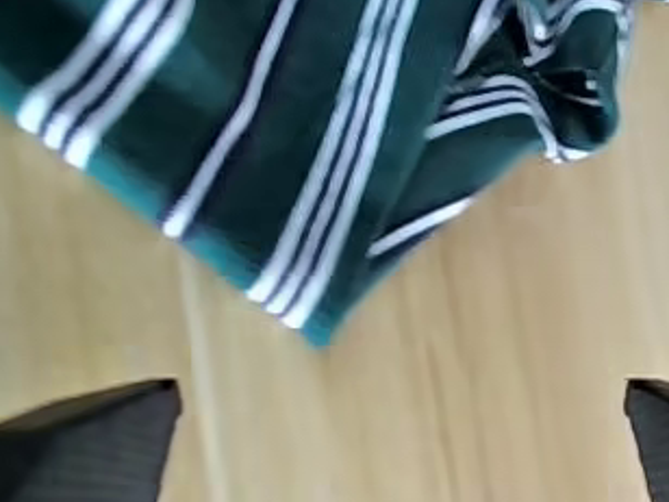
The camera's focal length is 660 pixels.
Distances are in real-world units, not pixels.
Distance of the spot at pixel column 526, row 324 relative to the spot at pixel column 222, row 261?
82 mm.
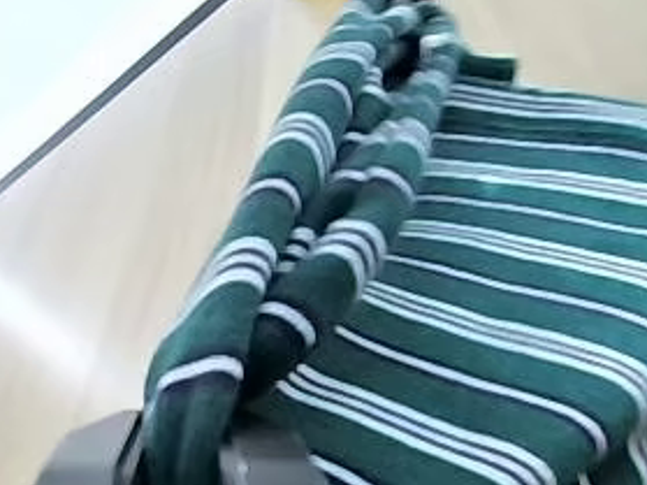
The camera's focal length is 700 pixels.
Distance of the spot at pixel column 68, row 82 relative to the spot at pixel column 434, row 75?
833 mm.
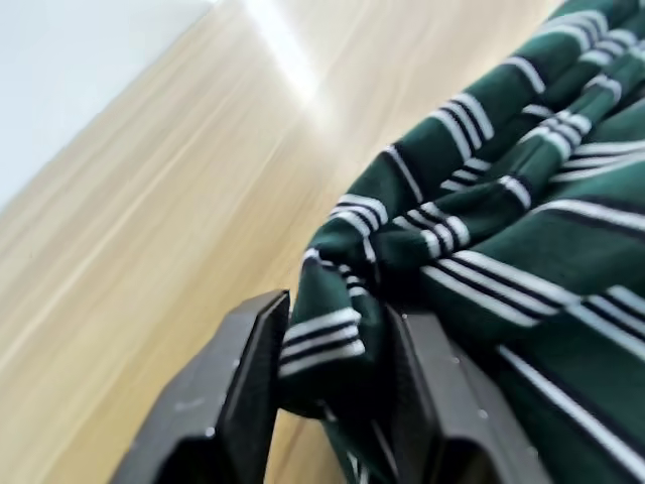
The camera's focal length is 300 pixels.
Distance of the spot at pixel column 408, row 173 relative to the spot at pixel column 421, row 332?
49 mm.
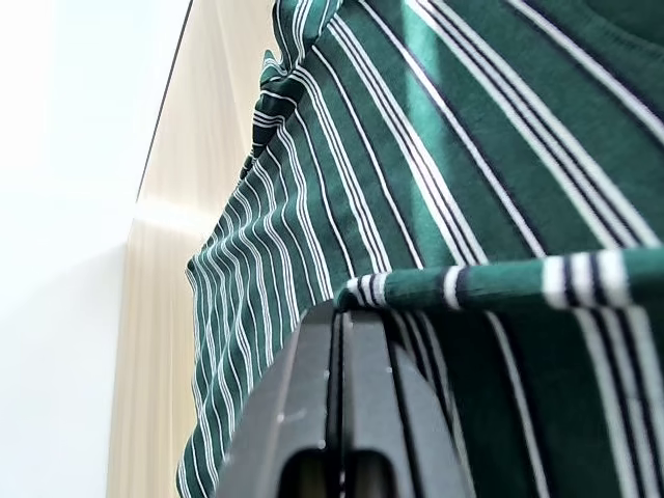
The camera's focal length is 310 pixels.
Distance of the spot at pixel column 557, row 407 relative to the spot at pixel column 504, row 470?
18 mm.
